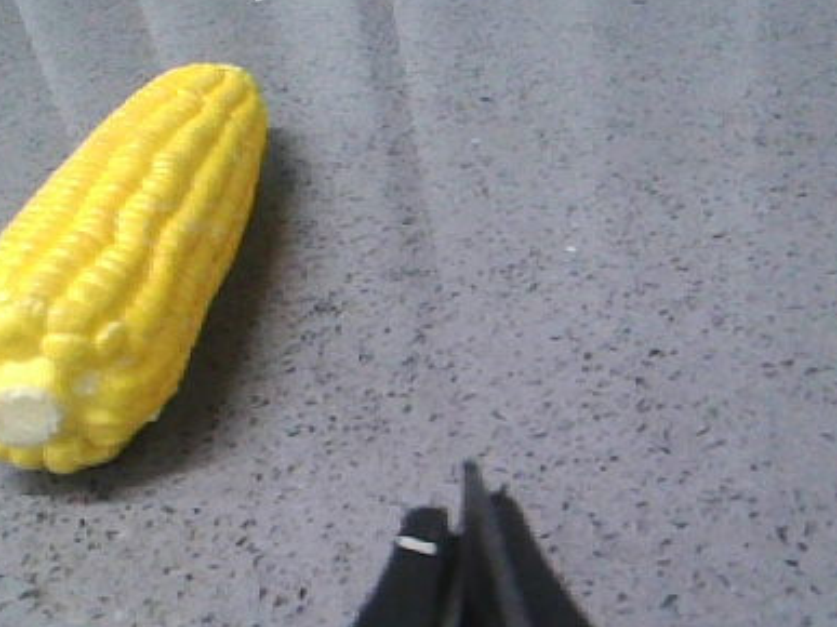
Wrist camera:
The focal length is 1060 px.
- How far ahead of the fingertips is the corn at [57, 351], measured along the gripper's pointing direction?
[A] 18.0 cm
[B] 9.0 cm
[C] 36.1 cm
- B
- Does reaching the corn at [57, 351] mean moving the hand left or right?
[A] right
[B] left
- B
